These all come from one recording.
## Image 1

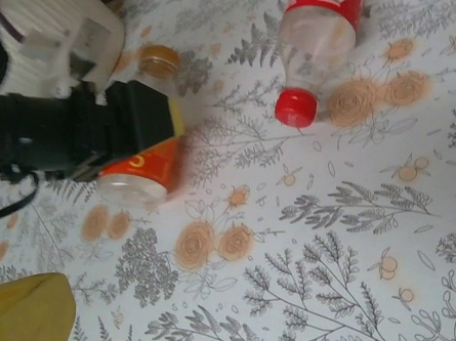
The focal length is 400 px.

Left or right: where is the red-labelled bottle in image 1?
right
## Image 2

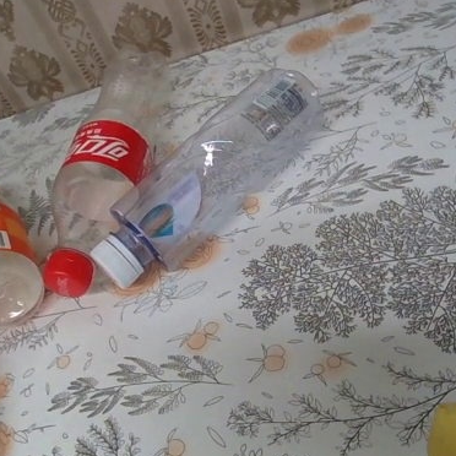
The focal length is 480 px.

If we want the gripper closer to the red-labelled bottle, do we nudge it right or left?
left
